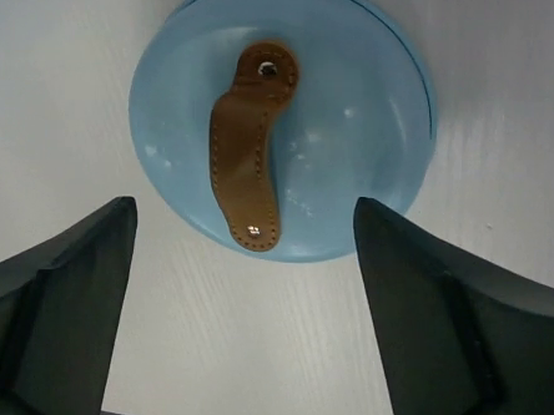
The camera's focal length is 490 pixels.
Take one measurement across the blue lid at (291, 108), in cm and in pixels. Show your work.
Actual span ≈ 10.5 cm
Opposite edges: (169, 203), (397, 28)
Span in pixels = √((397 − 169)² + (203 − 28)²) = 287 px
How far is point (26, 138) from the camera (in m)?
0.231
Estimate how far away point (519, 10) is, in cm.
14.3
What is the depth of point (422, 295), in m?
0.094
